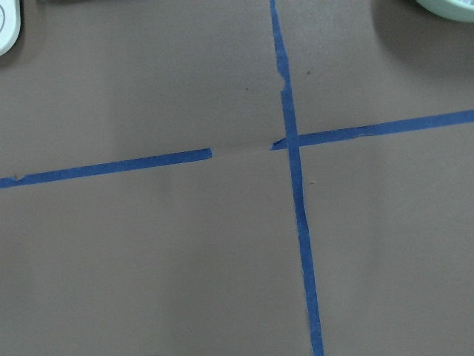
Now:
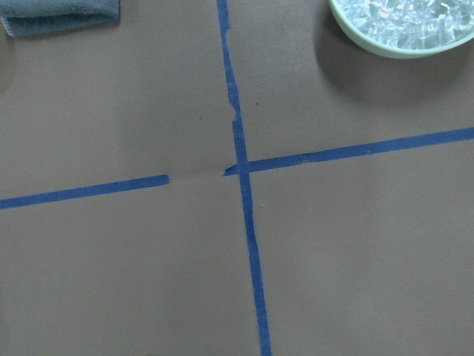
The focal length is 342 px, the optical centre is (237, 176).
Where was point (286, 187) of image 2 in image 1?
[339, 162]
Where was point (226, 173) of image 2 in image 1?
[274, 147]
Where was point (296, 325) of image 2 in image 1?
[349, 310]
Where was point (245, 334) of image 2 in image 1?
[293, 319]
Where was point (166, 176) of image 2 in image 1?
[208, 150]
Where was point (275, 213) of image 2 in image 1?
[327, 191]
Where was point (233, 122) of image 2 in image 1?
[282, 93]
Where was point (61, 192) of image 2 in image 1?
[94, 166]
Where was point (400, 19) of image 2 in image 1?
out of view
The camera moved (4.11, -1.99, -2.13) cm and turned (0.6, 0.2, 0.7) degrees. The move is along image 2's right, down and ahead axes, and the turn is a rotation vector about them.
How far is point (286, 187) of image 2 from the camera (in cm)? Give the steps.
In image 1: (339, 162)
Lens distortion: small
Corrected for the turn = (339, 162) rotated by (-0.6, -0.2, -0.7) degrees = (338, 164)
Shift in x = 338 - 286 = 52 px
Pixels from centre = 338 - 237 = 101 px
Depth = (focal length * move right - pixels from centre * move ahead) / shift = (342 * 4.11 - 101 * (-2.13)) / 52 = (1405.62 - (-215.13)) / 52 = 1620.75 / 52 = 31.2 cm
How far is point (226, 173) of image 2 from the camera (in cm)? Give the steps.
In image 1: (274, 147)
Lens distortion: small
Corrected for the turn = (274, 147) rotated by (-0.6, -0.2, -0.7) degrees = (272, 150)
Shift in x = 272 - 226 = 46 px
Pixels from centre = 272 - 237 = 35 px
Depth = (focal length * move right - pixels from centre * move ahead) / shift = (342 * 4.11 - 35 * (-2.13)) / 46 = (1405.62 - (-74.55)) / 46 = 1480.17 / 46 = 32.2 cm
